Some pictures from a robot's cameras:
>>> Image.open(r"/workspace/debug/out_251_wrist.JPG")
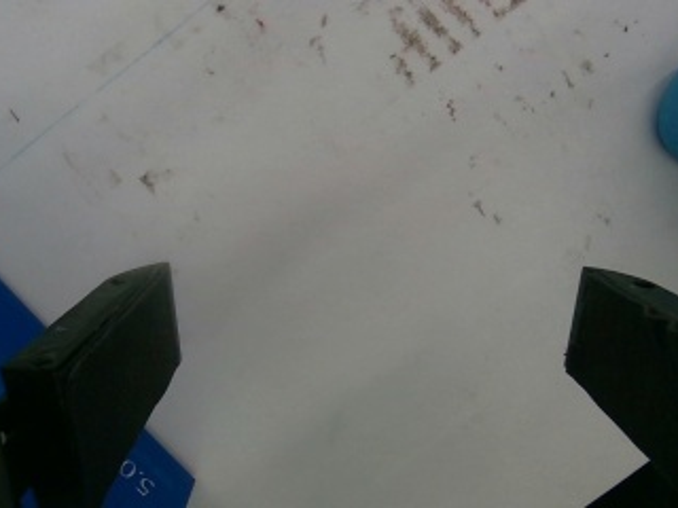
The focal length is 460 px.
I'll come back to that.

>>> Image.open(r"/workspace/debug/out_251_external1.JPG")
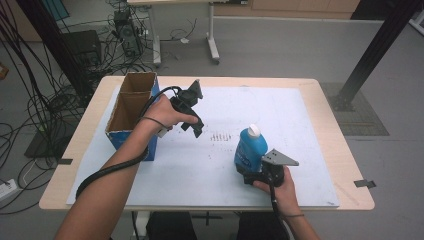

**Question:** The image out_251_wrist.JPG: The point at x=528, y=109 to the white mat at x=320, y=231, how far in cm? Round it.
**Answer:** 11

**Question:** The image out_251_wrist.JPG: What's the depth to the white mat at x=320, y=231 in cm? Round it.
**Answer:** 20

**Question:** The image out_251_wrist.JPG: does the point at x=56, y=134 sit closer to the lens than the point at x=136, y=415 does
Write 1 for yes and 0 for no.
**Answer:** 0

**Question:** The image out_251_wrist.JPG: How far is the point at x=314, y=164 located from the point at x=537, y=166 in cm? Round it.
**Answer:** 10

